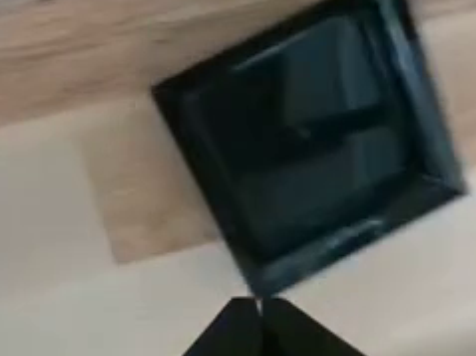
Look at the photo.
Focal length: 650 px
Give your best guess for how wide the square plate is. I'd say 0.065 m.
What distance separates the square plate from the camera? Roughly 0.163 m from the viewpoint.
